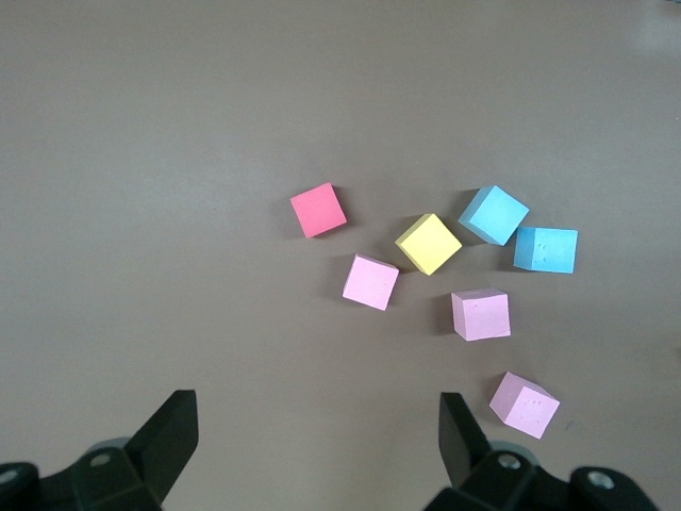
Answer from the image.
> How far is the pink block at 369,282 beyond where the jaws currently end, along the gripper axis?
0.410 metres
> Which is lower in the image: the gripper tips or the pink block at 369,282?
The gripper tips
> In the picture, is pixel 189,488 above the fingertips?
No
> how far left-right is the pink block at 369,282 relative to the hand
Right: 0.045 metres
